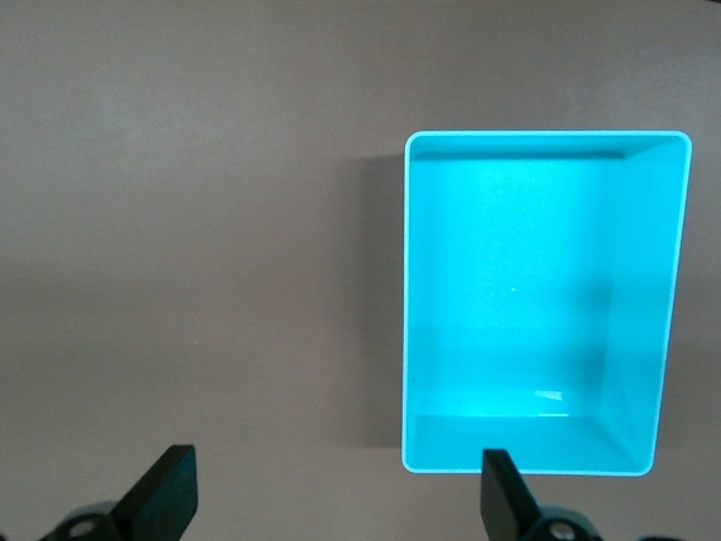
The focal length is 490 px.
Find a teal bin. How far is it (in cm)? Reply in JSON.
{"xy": [541, 234], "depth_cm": 48.1}
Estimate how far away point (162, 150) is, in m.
0.478
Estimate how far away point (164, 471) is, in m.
0.131
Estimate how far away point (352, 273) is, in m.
0.494
